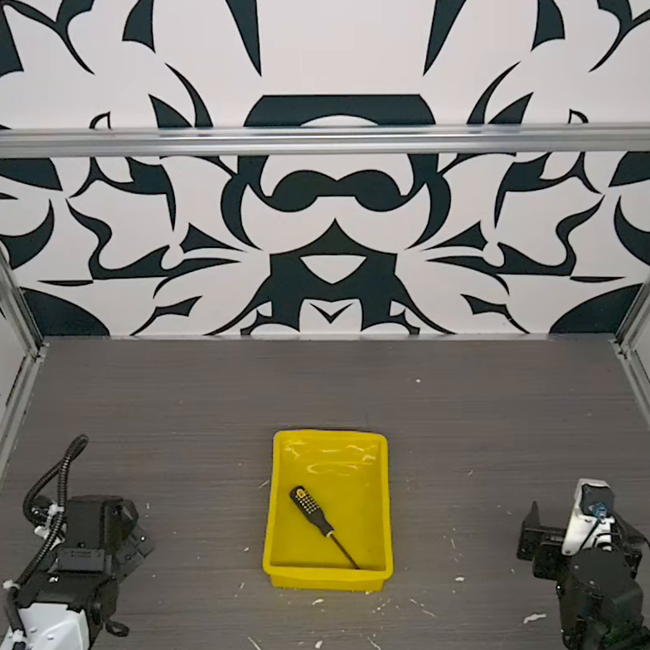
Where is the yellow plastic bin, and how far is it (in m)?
(328, 526), 0.959 m
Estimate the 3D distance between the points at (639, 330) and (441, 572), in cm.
67.5
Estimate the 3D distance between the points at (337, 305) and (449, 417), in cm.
31.4
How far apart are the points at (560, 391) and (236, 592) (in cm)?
71.6
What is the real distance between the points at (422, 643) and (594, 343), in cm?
72.3
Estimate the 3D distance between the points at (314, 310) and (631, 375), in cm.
63.8
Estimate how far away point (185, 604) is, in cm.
90.2
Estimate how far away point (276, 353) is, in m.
1.233
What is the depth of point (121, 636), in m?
0.723
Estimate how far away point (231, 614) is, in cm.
89.3
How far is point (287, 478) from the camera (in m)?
1.035
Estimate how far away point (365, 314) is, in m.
1.252
